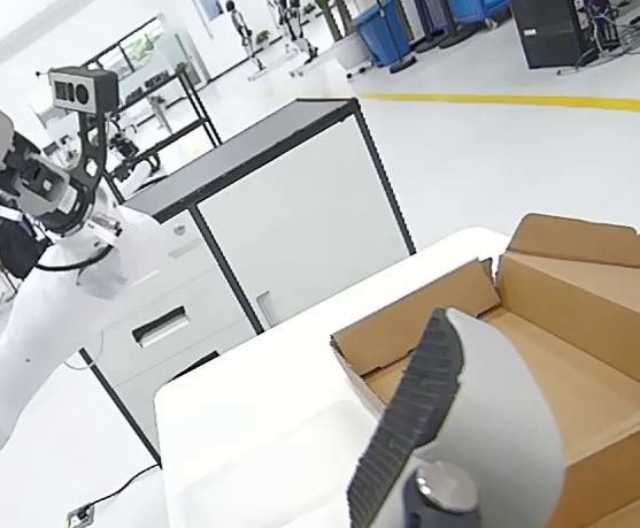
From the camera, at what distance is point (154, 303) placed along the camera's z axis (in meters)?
1.091

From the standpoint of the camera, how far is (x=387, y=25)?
4.919 meters

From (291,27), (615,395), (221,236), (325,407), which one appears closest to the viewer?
(615,395)

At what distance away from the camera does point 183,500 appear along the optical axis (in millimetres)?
636

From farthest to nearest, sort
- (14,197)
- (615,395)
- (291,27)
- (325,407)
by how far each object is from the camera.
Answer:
(291,27), (325,407), (615,395), (14,197)

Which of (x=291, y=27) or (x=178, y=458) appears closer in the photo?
(x=178, y=458)

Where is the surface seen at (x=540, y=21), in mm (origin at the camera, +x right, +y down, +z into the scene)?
(1222, -1379, 3727)

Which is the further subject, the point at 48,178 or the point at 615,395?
the point at 615,395

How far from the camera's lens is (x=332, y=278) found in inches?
48.02

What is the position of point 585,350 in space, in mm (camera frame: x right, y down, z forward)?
(264, 90, 642)

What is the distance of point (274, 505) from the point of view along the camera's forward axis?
58.9 cm

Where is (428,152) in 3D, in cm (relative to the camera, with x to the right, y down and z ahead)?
(57.5, -62.6, 352.3)

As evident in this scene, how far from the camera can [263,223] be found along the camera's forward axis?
3.701 ft

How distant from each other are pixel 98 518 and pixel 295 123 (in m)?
1.441

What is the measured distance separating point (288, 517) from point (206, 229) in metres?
0.639

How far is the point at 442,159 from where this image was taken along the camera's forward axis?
3.324 metres

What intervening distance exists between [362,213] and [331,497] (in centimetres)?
71.8

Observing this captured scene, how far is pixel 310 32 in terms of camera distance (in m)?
5.971

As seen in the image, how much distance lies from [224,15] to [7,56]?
2.422 metres

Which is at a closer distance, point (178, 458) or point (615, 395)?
point (615, 395)

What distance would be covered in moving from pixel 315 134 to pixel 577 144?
6.660 feet

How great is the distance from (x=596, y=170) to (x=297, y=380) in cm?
210.9

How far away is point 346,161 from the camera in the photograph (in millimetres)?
1161
